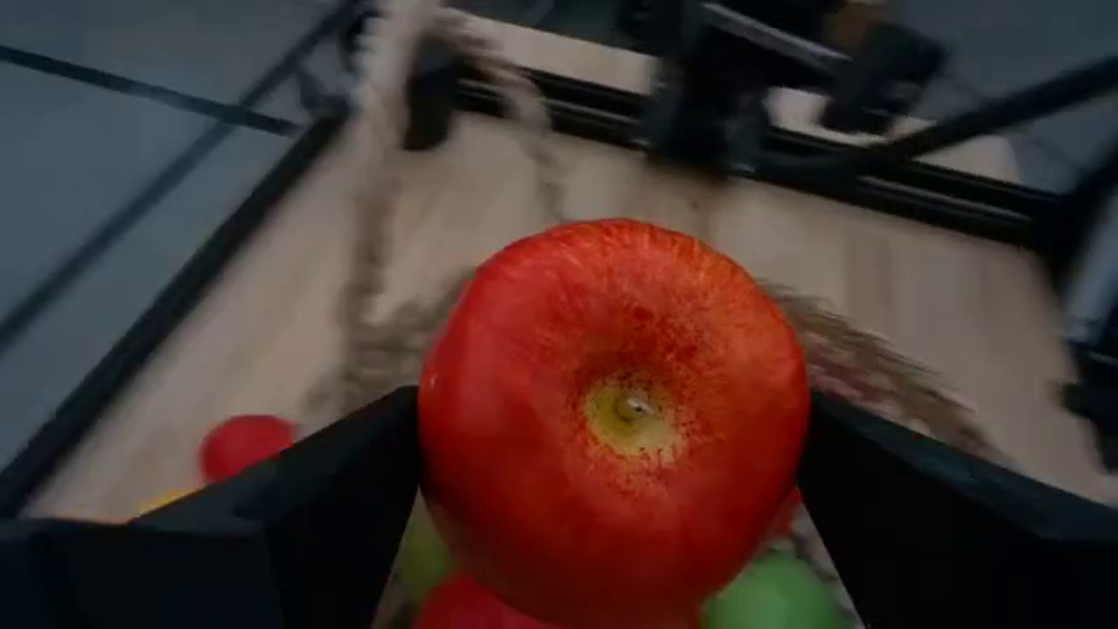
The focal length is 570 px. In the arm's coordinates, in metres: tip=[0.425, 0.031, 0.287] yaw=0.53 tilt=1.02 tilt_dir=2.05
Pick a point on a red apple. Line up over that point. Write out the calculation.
Red apple: at (615, 420)
Where the gripper would land: (615, 417)
Error right in the picture ≈ -0.003 m
Error up in the picture ≈ -0.009 m
Picture right, in the arm's axes = (cos(yaw), sin(yaw)) = (cos(0.53), sin(0.53)) = (0.863, 0.506)
Picture up, in the arm's axes = (-sin(yaw), cos(yaw)) = (-0.506, 0.863)
Move = error right × picture right + error up × picture up = -0.003 × (0.863, 0.506) + (-0.009) × (-0.506, 0.863) = (0.002, -0.009) m
New position = tip + move = (0.425, 0.031) + (0.002, -0.009) = (0.427, 0.022) m
Length of the move = √(0.002² + (-0.009)²) = 0.009 m
Lined up before moving (within 0.02 m)? 0.009 < 0.02, so yes
